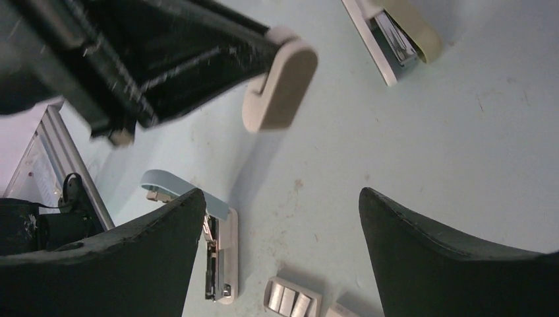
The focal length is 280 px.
<question>What distance separates the stubby white stapler near <280, 86> from the camera, in meters?</question>
<answer>0.160 m</answer>
<question>How far off is the point at <300, 233> from the stubby white stapler near <280, 86>, in meters?</question>
<answer>0.176 m</answer>
<question>Who's farther from the camera here, the beige wedge-shaped stapler near <395, 30> or the point at <94, 143>?</question>
<answer>the point at <94, 143></answer>
<question>please estimate depth for the point at <89, 114>
In meters, please.</question>
<answer>0.123 m</answer>
<question>distance camera the point at <300, 233>
In meters, please.</question>
<answer>0.290 m</answer>
<question>Along the viewing direction, how far away is the point at <208, 294>, in meters?</question>
<answer>0.300 m</answer>
